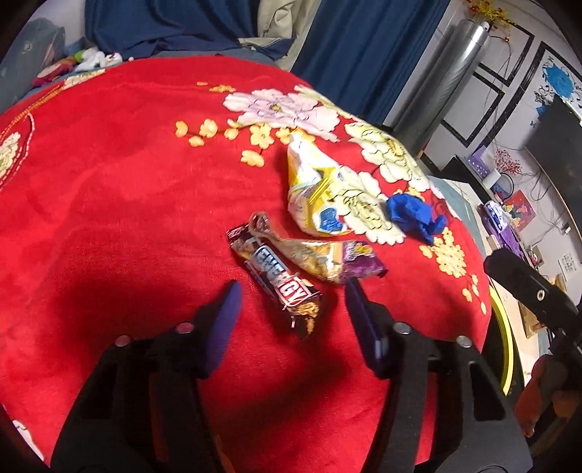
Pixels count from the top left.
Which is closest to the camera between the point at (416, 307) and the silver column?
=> point at (416, 307)
